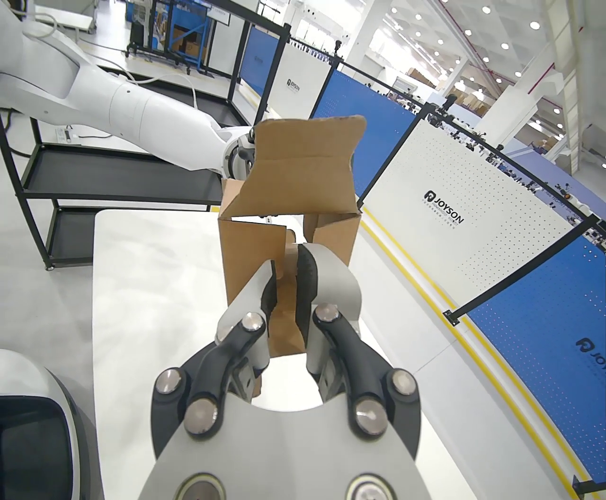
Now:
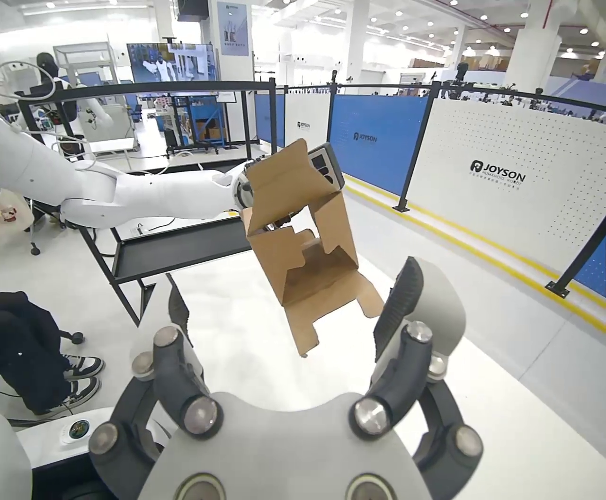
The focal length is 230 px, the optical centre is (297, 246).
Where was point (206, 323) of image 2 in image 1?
[140, 283]
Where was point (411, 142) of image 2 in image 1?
[385, 150]
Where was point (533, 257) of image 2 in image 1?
[441, 285]
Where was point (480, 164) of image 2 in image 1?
[433, 195]
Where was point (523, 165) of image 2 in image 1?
[465, 209]
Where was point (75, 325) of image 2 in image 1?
out of view
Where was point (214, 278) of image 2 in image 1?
[155, 231]
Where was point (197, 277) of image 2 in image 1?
[135, 224]
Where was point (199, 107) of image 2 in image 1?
[184, 12]
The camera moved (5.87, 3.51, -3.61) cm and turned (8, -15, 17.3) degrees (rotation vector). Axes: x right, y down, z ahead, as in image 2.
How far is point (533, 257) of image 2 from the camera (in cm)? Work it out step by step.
Same point in image 1: (441, 285)
Lens distortion: too large to triangulate
Depth ≈ 147.0 cm
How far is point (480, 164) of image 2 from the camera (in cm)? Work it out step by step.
Same point in image 1: (433, 195)
Lens distortion: too large to triangulate
Depth ≈ 158.2 cm
